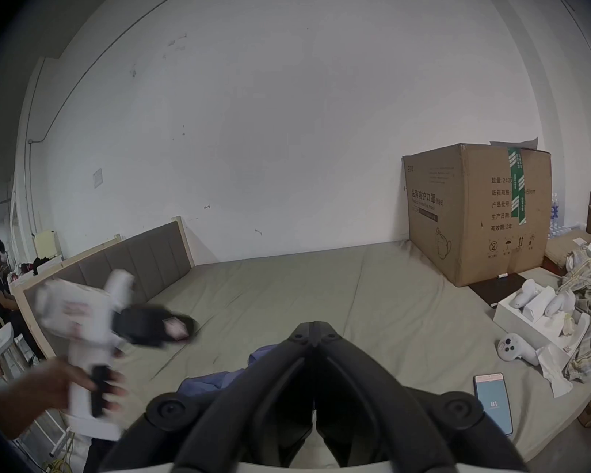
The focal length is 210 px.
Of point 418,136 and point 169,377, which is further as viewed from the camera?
point 418,136

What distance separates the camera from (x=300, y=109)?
1053mm

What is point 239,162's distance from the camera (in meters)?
1.199

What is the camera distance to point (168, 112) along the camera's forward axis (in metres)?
1.173

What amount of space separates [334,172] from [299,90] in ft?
1.769

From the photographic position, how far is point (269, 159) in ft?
3.819

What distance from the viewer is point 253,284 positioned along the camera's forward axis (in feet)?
3.094

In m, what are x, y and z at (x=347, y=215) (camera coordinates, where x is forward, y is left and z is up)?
(1.179, -0.303, 0.121)

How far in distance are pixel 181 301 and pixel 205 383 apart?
1.923ft

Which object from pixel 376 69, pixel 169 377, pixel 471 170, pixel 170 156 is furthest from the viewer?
pixel 170 156

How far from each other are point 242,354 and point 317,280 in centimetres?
46.0

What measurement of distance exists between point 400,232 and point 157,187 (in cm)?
173.1

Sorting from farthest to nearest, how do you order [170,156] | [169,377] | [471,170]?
[170,156], [471,170], [169,377]

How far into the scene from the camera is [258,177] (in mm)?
1206

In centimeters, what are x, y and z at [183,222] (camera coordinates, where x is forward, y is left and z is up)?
(137.9, 81.4, 10.6)

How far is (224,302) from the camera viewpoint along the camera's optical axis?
82.2 centimetres

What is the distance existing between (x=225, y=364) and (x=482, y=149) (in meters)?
1.001

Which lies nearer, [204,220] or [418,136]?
[418,136]

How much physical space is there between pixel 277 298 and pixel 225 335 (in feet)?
0.832

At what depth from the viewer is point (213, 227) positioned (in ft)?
4.422

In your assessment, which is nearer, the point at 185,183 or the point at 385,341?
the point at 385,341

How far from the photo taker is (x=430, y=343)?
398mm

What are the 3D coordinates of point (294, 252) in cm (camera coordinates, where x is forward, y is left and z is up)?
(130.4, 0.9, -10.0)
